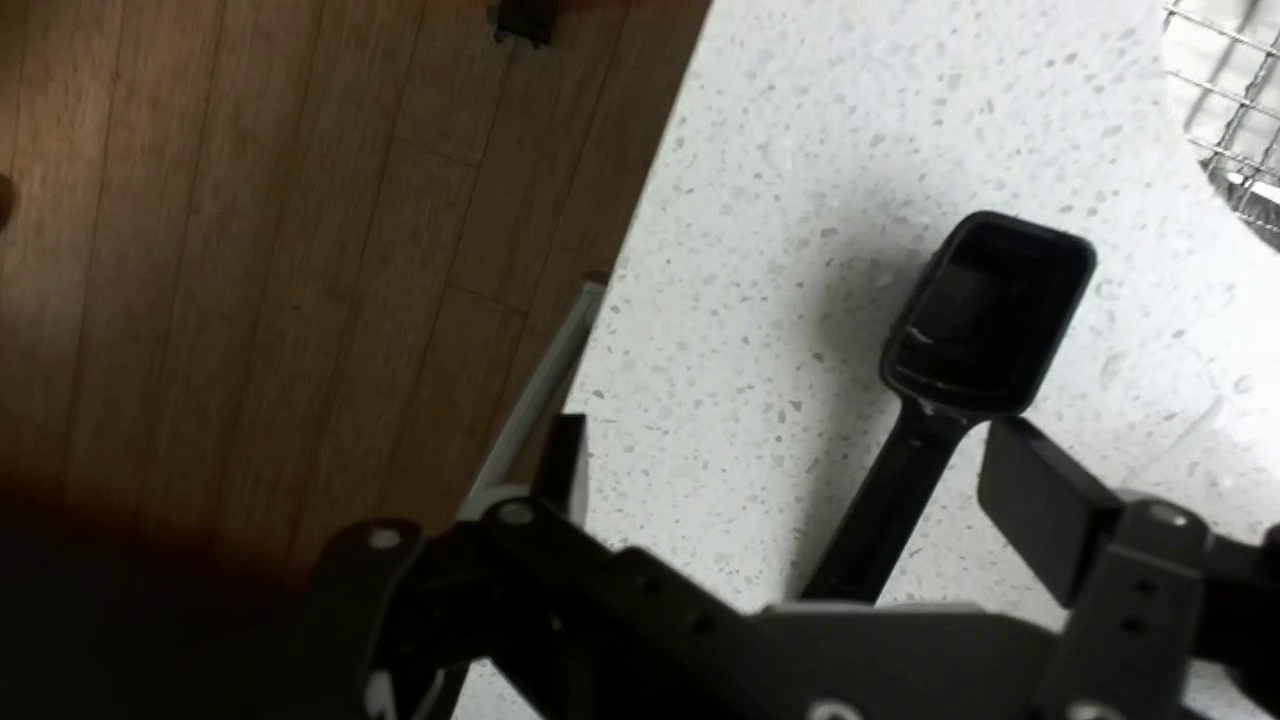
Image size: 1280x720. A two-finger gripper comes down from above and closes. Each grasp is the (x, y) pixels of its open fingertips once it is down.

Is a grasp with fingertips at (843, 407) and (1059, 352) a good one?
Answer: Yes

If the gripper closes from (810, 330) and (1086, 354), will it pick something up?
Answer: Yes

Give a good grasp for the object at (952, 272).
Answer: [[842, 402], [980, 437]]

